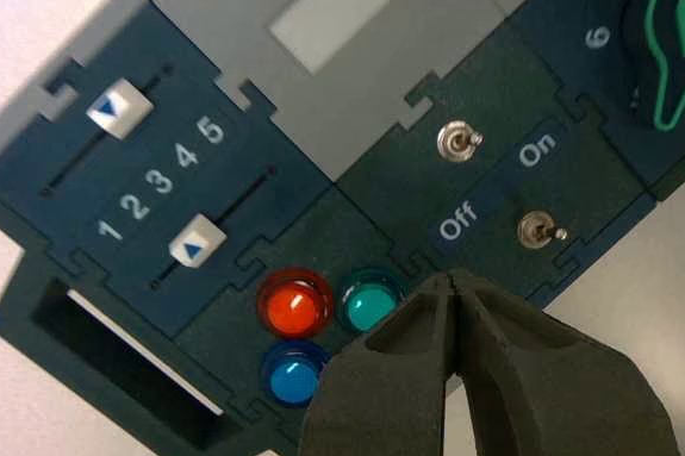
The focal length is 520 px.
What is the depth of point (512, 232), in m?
0.232
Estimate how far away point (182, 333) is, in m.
0.225
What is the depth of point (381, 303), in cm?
22.3
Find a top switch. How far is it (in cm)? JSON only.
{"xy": [122, 107], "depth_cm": 18.9}
